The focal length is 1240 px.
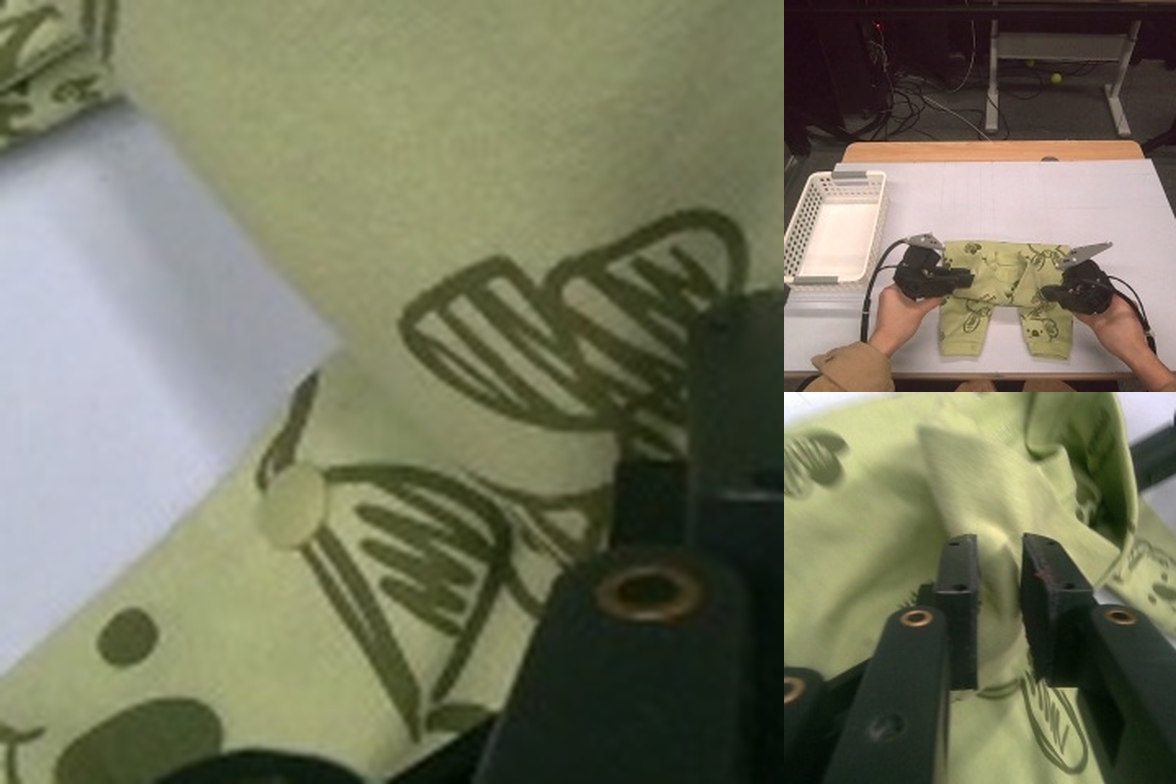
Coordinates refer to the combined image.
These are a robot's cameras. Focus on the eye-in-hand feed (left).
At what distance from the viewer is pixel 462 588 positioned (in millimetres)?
127

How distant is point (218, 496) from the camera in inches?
5.65

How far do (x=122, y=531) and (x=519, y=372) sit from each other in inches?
2.87

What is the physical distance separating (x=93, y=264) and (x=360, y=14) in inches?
3.51

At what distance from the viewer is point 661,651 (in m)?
0.066

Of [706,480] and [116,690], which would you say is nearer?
[706,480]

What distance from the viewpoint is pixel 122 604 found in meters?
0.144

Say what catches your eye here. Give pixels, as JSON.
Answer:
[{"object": "cloth", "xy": [639, 26]}]

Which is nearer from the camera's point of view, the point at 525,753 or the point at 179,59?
the point at 525,753

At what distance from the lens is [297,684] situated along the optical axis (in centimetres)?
13.3

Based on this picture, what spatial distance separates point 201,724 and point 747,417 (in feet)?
0.247

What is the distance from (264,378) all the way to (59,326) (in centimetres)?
2.9

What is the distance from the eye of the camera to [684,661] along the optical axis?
64 mm

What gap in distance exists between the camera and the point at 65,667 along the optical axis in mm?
144

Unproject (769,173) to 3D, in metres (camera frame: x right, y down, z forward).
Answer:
(0.030, -0.017, 0.094)

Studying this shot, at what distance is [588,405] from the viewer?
0.098 m

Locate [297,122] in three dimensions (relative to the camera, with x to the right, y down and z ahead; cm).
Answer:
(-0.6, -1.9, 9.2)
